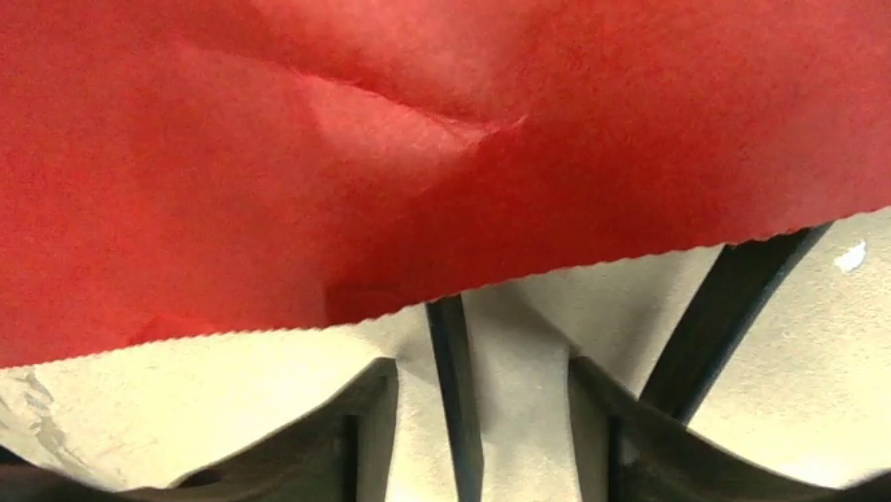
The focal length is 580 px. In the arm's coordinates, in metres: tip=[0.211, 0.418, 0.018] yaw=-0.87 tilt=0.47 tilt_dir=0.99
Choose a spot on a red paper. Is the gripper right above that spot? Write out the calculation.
Red paper: at (252, 153)
Going straight down, the gripper lands at: (486, 361)
Error right in the picture ≈ -0.018 m
Error up in the picture ≈ 0.065 m
Picture right, in the arm's axes = (cos(yaw), sin(yaw)) = (cos(-0.87), sin(-0.87)) = (0.645, -0.764)
Picture up, in the arm's axes = (-sin(yaw), cos(yaw)) = (0.764, 0.645)
Move = error right × picture right + error up × picture up = -0.018 × (0.645, -0.764) + 0.065 × (0.764, 0.645) = (0.038, 0.056) m
Target = tip + move = (0.211, 0.418) + (0.038, 0.056) = (0.249, 0.474) m
Length of the move = √(0.038² + 0.056²) = 0.068 m
Lined up (within 0.02 m)? 0.068 ≥ 0.02, so no
